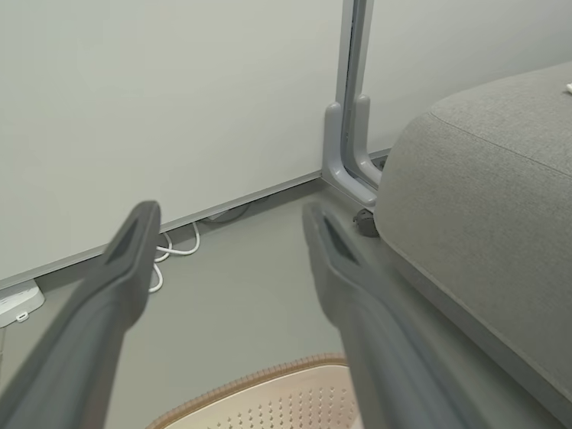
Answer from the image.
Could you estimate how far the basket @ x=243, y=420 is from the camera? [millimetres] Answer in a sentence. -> The basket @ x=243, y=420 has a depth from the camera of 443mm.
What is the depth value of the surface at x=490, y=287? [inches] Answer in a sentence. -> The z-distance from the camera to the surface at x=490, y=287 is 19.2in.
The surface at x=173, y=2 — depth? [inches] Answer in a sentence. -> In camera coordinates, the surface at x=173, y=2 has a depth of 20.8in.
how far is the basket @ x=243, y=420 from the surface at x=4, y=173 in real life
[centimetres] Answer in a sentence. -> A string stretched from the surface at x=4, y=173 to the basket @ x=243, y=420 would measure 49.8cm.
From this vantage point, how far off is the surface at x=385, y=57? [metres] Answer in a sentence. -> The camera sees the surface at x=385, y=57 at a depth of 0.812m.
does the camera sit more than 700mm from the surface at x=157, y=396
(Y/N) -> N
